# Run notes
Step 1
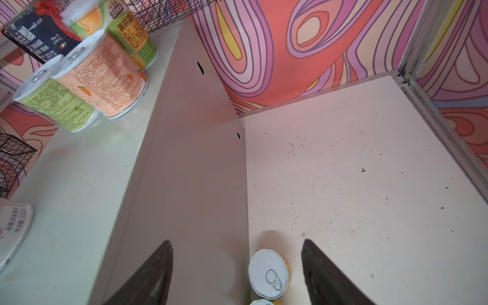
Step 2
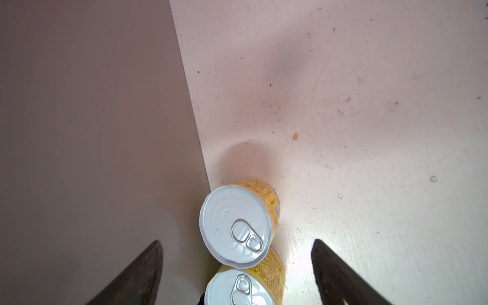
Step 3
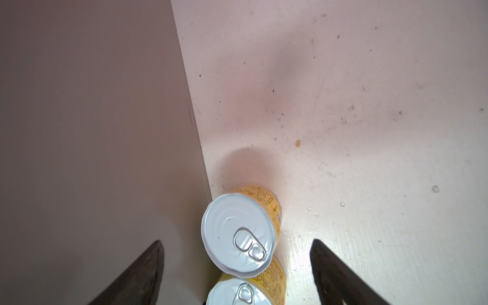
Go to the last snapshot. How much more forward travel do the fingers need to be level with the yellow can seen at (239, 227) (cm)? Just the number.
5.4

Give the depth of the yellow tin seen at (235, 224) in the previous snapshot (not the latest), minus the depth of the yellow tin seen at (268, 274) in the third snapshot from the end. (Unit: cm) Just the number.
-15.7

